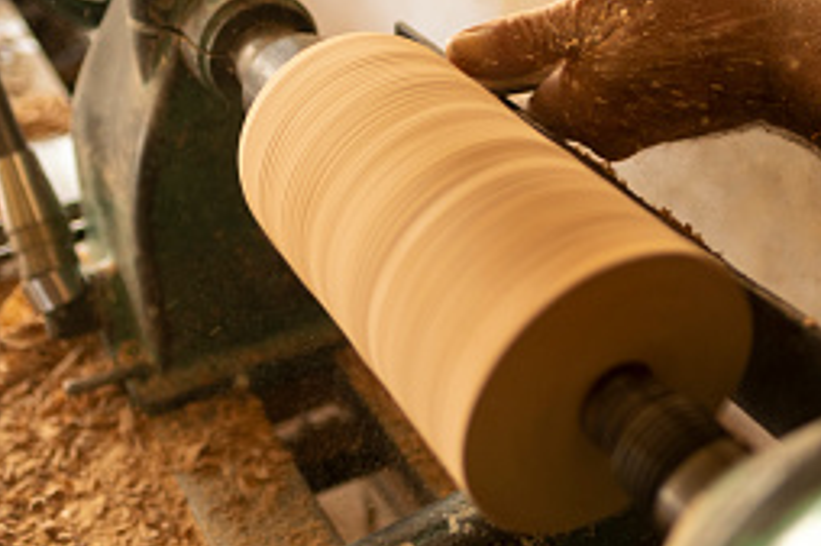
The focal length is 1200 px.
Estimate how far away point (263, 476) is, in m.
0.693
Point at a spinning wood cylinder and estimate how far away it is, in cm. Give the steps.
Pixel: (479, 269)
Edge pixels: (279, 75), (712, 405)
Span in pixels = √((712 − 279)² + (405 − 75)²) = 544 px
Physical span ≈ 19.6 cm
Depth = focal length × physical span ÷ span in pixels = 1200 × 19.6 ÷ 544 = 43.2 cm
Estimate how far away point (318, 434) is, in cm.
76.5
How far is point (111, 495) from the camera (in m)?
0.688
